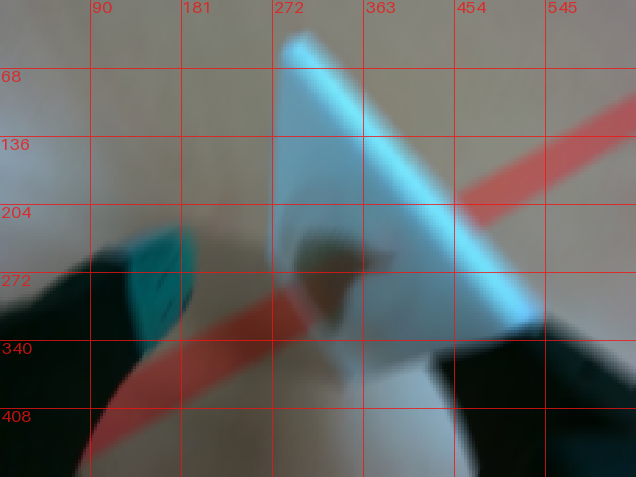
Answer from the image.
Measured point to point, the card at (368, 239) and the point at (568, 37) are 263 mm apart.
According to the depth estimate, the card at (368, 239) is 86 mm from the camera.
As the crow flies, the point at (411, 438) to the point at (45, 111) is 222 mm.
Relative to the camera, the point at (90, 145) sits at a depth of 181 mm.
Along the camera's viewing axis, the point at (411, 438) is 156 mm out.
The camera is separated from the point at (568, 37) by 254 mm.
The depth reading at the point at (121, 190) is 175 mm.
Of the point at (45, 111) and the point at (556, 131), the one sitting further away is the point at (556, 131).
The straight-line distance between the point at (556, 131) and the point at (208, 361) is 223 mm.
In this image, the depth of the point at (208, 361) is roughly 155 mm.
